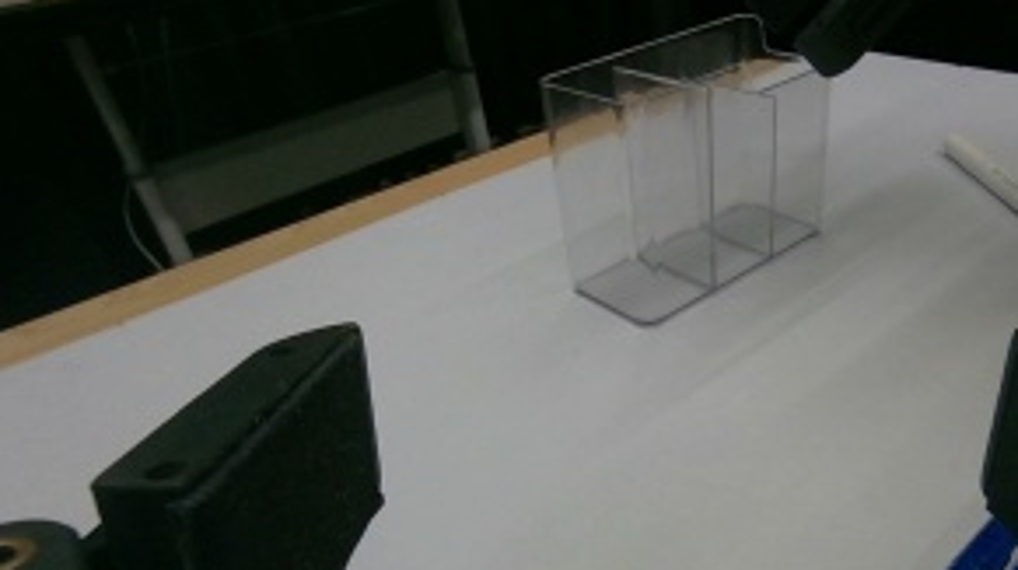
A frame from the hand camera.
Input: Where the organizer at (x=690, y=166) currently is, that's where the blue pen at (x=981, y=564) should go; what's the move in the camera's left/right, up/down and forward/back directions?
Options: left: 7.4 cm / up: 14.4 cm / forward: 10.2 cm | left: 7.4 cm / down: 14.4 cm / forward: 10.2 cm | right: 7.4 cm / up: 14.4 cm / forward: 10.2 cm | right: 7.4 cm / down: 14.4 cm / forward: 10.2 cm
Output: left: 7.4 cm / up: 14.4 cm / forward: 10.2 cm
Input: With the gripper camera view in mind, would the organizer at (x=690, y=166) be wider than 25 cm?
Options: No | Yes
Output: No
